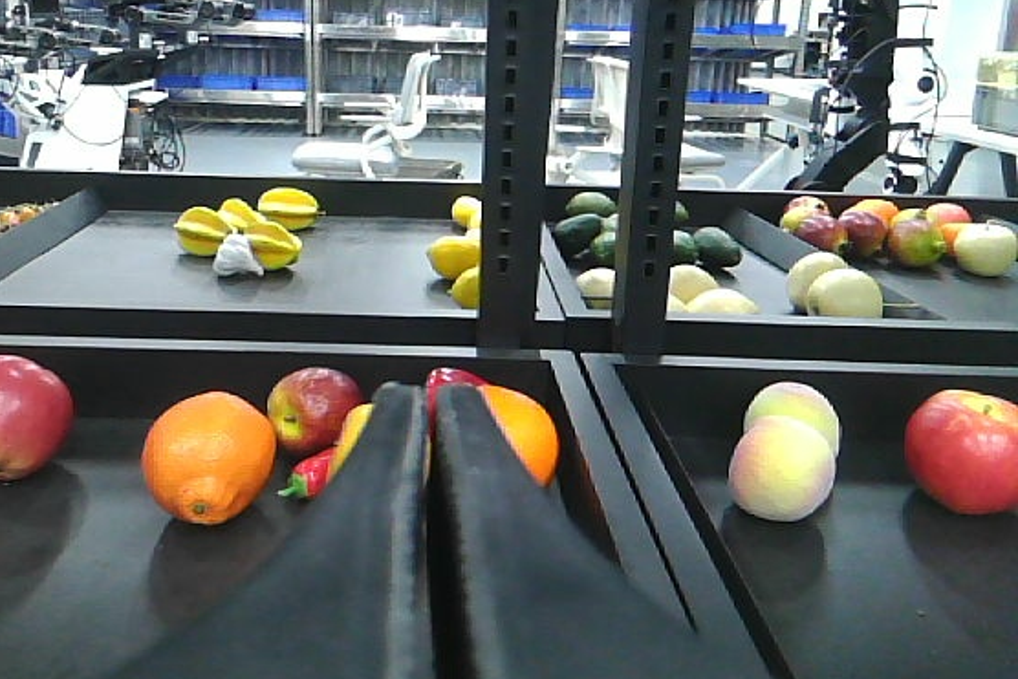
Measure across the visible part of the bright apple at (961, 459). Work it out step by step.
Actual size ~ 9.3 cm
Opposite edges: (961, 390), (961, 513)
Size in pixels = 513 - 390 = 123 px
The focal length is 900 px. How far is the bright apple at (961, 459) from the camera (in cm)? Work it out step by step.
Distance = focal length * actual size / size in pixels = 900 * 9.3 / 123 = 68.0 cm
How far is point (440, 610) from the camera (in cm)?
10.0
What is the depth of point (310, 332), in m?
0.915
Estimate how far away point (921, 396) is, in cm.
80.6
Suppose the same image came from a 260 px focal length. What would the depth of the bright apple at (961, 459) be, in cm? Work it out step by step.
Distance = focal length * actual size / size in pixels = 260 * 9.3 / 123 = 19.7 cm
